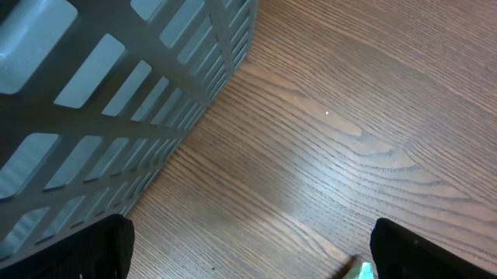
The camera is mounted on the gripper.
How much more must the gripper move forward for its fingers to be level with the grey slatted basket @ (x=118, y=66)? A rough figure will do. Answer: 3 cm or so.
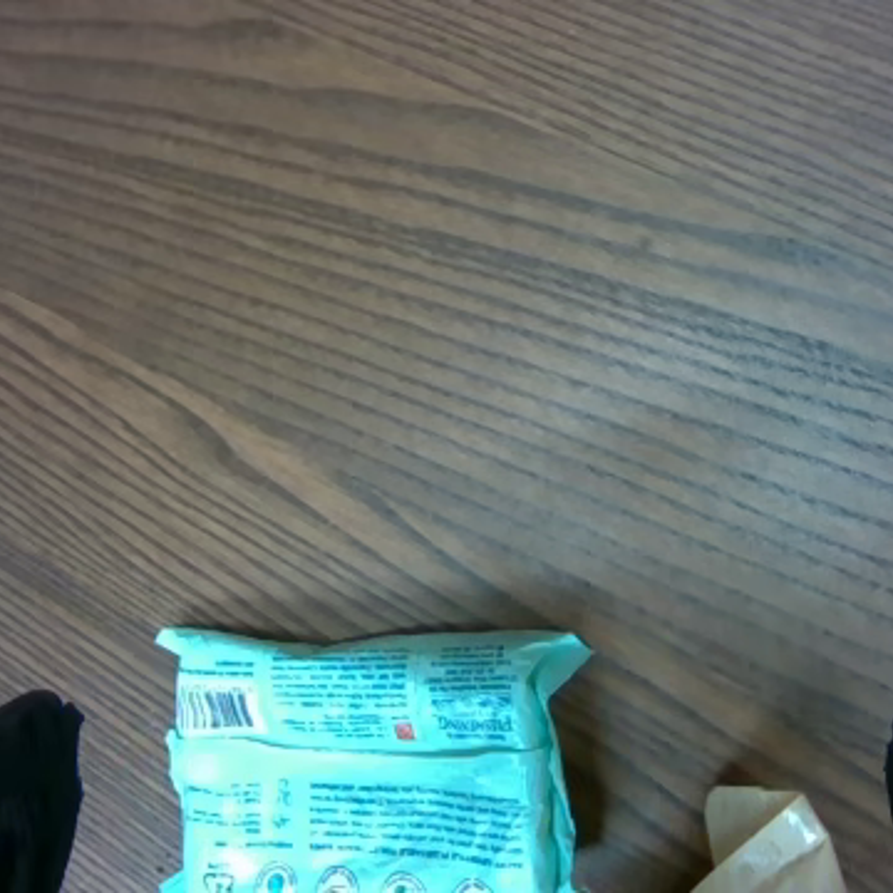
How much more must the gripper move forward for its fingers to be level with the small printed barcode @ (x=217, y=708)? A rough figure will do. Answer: 10 cm or so.
